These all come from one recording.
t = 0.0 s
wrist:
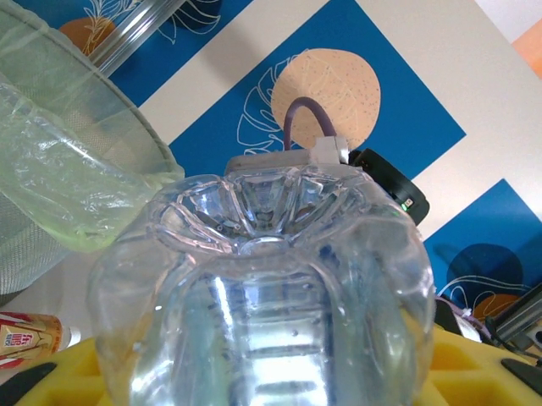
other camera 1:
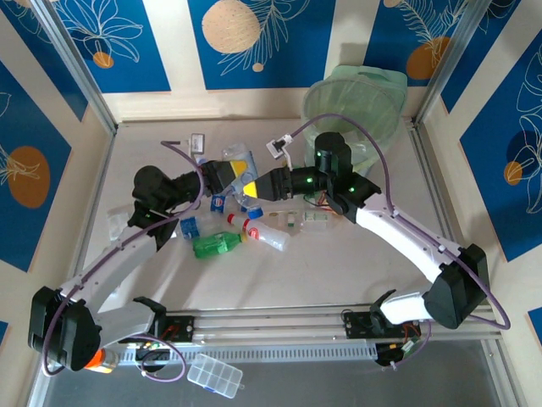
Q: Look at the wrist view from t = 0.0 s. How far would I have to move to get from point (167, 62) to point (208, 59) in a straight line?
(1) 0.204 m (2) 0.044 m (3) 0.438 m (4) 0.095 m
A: (4)
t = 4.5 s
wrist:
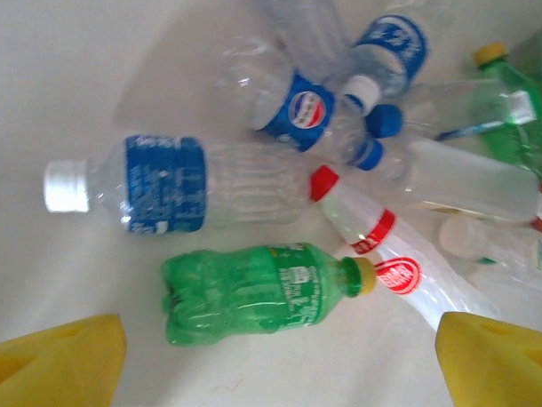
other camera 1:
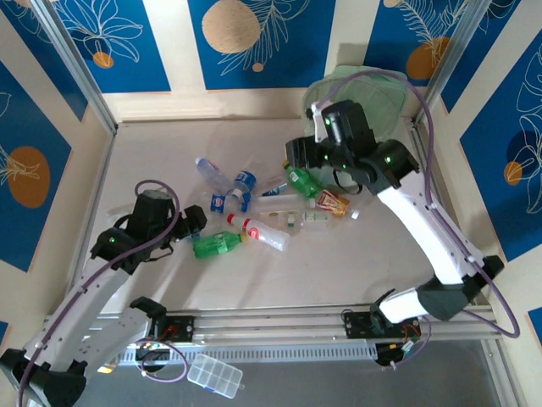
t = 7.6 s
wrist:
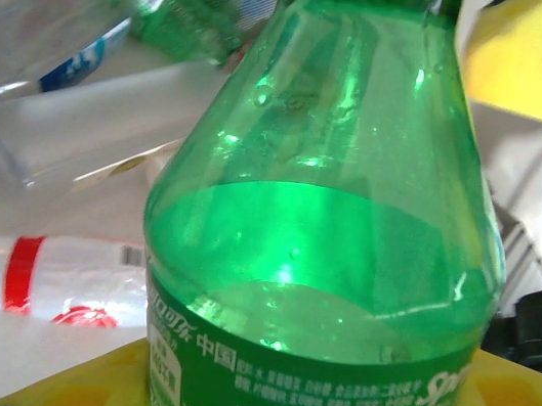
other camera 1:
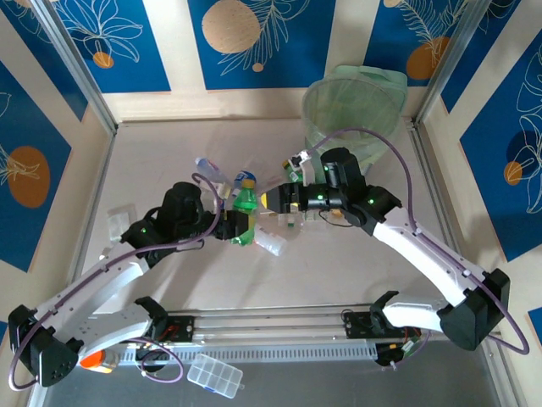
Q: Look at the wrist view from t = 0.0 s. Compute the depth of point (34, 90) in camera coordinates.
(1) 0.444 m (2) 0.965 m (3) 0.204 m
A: (1)
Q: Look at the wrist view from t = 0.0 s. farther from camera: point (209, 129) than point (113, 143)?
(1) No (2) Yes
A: (2)
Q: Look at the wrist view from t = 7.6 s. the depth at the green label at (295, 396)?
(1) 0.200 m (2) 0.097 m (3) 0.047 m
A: (3)
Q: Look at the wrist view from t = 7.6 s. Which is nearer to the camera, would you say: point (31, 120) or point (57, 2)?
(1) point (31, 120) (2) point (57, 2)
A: (1)
